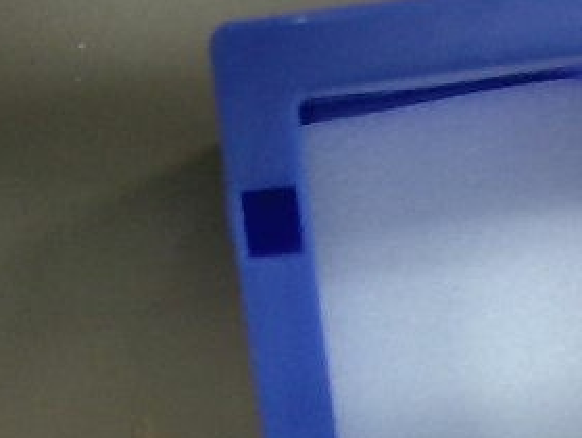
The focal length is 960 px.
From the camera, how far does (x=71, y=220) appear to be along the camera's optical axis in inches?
10.95

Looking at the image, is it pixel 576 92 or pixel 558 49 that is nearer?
pixel 558 49

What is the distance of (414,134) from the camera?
25.9 centimetres

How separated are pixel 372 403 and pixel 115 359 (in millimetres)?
77

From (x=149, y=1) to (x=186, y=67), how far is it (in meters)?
0.021

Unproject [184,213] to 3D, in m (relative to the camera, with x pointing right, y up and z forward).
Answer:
(-0.031, 0.001, 0.279)

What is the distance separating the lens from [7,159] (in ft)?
0.906

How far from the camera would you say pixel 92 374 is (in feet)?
0.925

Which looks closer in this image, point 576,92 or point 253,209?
point 253,209

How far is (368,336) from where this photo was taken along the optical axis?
0.863 feet

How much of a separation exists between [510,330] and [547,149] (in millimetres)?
49

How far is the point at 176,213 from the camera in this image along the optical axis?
0.278 meters

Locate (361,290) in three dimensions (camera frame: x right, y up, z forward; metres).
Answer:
(0.019, -0.020, 0.262)

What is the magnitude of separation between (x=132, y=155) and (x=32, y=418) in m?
0.085

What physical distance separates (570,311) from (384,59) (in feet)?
0.477

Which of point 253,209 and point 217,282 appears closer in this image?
point 253,209

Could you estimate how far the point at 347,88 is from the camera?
0.142 m

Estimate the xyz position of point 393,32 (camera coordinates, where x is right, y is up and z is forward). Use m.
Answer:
(0.014, 0.026, 0.141)

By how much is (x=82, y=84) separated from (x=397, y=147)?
9.1 cm

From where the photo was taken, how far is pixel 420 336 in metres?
0.264

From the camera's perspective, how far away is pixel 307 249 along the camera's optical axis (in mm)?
143
